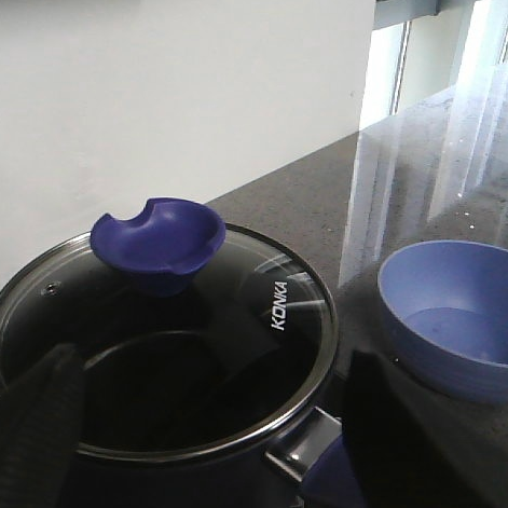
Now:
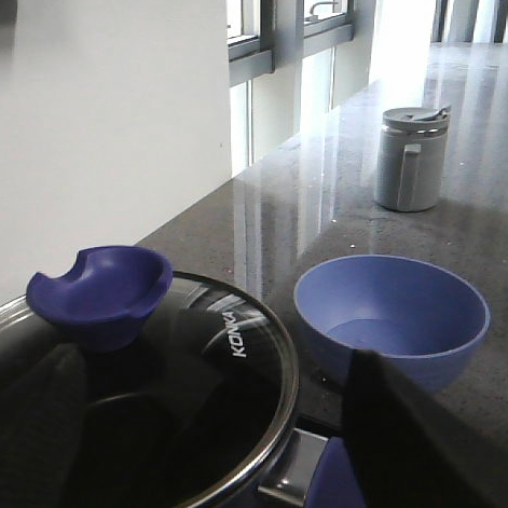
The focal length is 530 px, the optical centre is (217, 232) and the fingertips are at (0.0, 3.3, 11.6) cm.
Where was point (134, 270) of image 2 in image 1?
[192, 227]
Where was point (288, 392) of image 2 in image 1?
[319, 369]
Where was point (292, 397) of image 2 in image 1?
[321, 376]
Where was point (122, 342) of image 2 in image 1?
[170, 291]
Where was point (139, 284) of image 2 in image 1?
[192, 242]
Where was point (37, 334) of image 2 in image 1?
[101, 268]
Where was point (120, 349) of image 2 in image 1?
[169, 297]
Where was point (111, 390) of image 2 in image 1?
[152, 333]
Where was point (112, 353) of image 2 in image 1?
[163, 298]
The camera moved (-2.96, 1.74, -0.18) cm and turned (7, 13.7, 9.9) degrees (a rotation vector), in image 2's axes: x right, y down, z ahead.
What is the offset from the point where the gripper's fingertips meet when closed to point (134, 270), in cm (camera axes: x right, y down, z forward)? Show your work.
Match in image 1: (192, 227)
Lens distortion: small
Without the rotation = (192, 227) rotated by (-7, -13.7, -9.9) degrees = (66, 309)
Disparity in x = 66 - 134 = -68 px
Pixels from centre = 66 - 217 = -151 px
Depth = (focal length × move right - pixels from centre × move ahead) / disparity = (530 × (-2.96) - (-151) × (-0.18)) / (-68) = (-1568.8 - 27.18) / (-68) = -1595.98 / (-68) = 23.5 cm
Right of the camera = (x - centre x) × depth / focal length = (134 - 217) × 23.5 / 530 = -3.7 cm
Down from the camera = (y - centre y) × depth / focal length = (270 - 232) × 23.5 / 530 = 1.7 cm
From the fingertips = (right, down, depth) - fingertips = (-3.7, 1.7, 23.5) - (0.0, 3.3, 11.6) = (-3.7, -1.6, 11.9) cm
Between the fingers? no
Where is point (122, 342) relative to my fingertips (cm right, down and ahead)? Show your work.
Match in image 1: (170, 291)
Lens distortion: small
Without the rotation = (170, 291) rotated by (-7, -13.7, -9.9) degrees = (53, 382)
Disparity in x = 53 - 122 = -69 px
Pixels from centre = 53 - 217 = -164 px
Depth = (focal length × move right - pixels from centre × move ahead) / disparity = (530 × (-2.96) - (-164) × (-0.18)) / (-69) = (-1568.8 - 29.52) / (-69) = -1598.32 / (-69) = 23.2 cm
Right of the camera = (x - centre x) × depth / focal length = (122 - 217) × 23.2 / 530 = -4.2 cm
Down from the camera = (y - centre y) × depth / focal length = (342 - 232) × 23.2 / 530 = 4.8 cm
From the fingertips = (right, down, depth) - fingertips = (-4.2, 4.8, 23.2) - (0.0, 3.3, 11.6) = (-4.2, 1.5, 11.6) cm
Between the fingers? no
